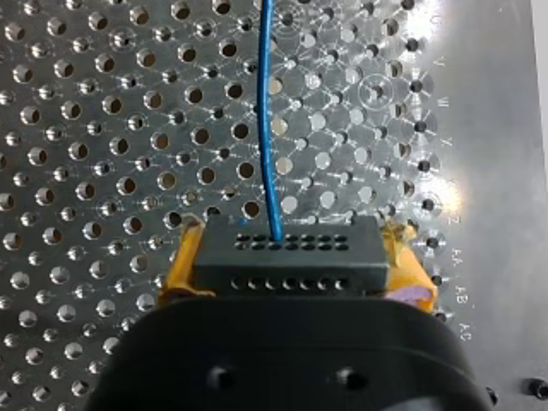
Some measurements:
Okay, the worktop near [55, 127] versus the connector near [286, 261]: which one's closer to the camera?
It's the connector.
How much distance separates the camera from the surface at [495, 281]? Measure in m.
0.277 m or so.
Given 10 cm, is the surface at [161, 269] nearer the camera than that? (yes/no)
no
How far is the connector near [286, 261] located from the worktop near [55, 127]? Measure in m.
I get 0.205 m.
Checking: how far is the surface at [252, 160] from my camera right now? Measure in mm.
The surface at [252, 160] sits about 273 mm away.
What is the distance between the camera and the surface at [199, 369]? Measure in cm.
Roughly 7.2 cm.
